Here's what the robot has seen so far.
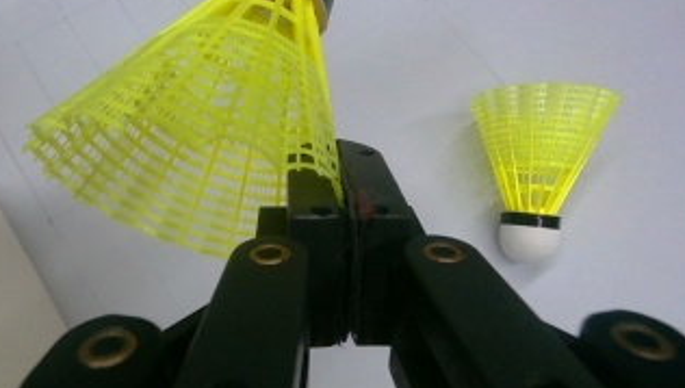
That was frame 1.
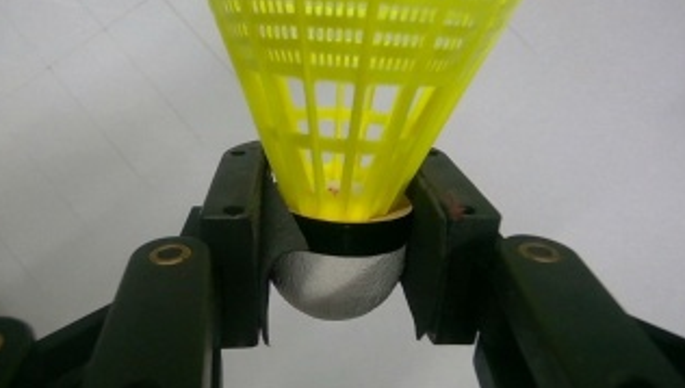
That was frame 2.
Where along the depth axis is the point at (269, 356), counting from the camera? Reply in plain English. The scene depth at the point at (269, 356) is 0.189 m.
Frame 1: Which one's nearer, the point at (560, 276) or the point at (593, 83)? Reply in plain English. The point at (560, 276) and the point at (593, 83) differ in depth, and the closer of them is the point at (560, 276).
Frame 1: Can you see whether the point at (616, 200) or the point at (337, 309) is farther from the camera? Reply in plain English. Between the point at (616, 200) and the point at (337, 309), the greater distance from the camera belongs to the point at (616, 200).
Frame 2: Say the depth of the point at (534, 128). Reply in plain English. The camera sees the point at (534, 128) at a depth of 0.230 m.
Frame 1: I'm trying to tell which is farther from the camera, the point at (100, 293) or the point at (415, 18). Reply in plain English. Comparing the point at (100, 293) with the point at (415, 18), the object at greater depth is the point at (415, 18).
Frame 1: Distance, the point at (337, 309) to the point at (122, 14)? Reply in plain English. Measured in 3D, the distance from the point at (337, 309) to the point at (122, 14) is 0.247 m.
